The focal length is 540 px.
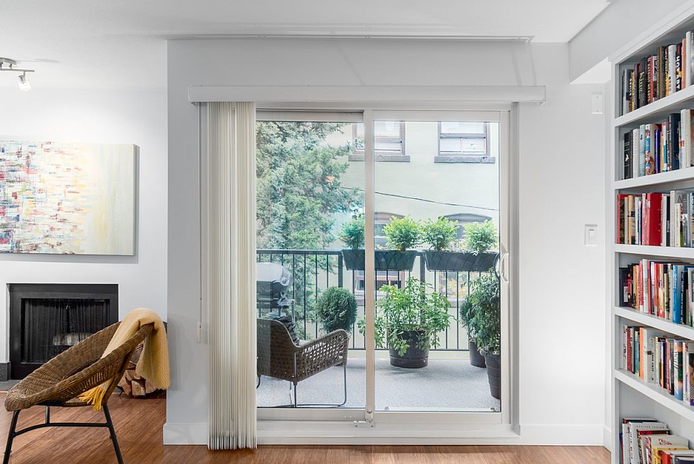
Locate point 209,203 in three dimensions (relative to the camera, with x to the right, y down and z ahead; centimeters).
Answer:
(-88, -18, 350)

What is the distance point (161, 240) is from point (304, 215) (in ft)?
5.57

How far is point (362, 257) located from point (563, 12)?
189cm

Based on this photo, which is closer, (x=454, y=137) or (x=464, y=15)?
(x=464, y=15)

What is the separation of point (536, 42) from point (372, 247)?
5.57 ft

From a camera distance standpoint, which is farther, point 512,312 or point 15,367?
point 15,367

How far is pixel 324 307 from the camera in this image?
12.0 ft

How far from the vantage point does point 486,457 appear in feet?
10.8

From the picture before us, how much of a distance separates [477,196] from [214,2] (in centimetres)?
198

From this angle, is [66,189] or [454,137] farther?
[66,189]

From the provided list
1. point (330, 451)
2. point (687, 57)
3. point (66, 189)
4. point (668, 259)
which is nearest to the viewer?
point (687, 57)

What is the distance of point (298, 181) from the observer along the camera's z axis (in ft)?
11.9

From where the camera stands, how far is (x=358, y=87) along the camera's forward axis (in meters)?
3.41

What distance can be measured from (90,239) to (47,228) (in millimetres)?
385

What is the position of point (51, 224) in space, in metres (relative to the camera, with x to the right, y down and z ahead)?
(-2.53, -0.07, 4.76)

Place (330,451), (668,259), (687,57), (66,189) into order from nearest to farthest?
(687,57) < (668,259) < (330,451) < (66,189)

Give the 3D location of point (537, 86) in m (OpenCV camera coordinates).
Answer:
(1.22, -0.93, 3.40)

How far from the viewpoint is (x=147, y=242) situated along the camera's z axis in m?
4.73

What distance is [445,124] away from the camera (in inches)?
141

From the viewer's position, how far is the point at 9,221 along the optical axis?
4.81 meters

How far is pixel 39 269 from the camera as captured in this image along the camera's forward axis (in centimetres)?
483

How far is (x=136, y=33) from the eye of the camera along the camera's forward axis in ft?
11.1

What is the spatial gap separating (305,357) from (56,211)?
2690 mm
